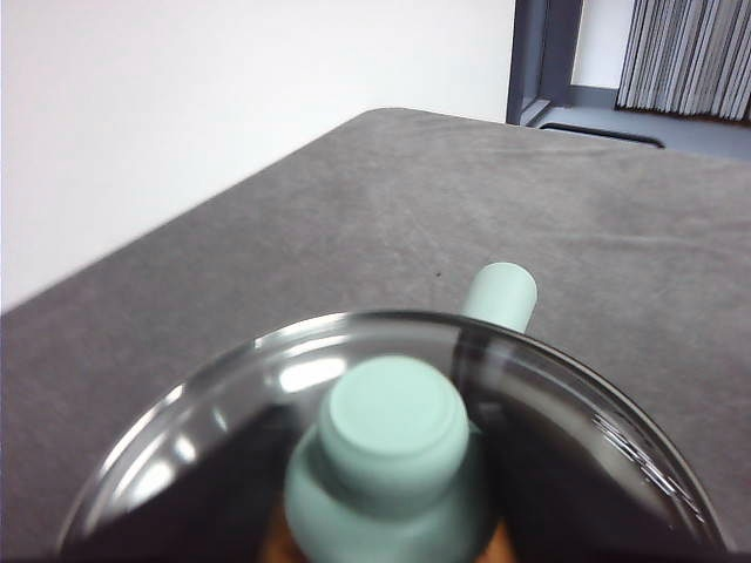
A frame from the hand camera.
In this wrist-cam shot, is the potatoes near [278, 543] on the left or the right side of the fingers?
Left.
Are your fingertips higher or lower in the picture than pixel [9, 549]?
Higher.
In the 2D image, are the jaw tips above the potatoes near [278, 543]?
Yes.
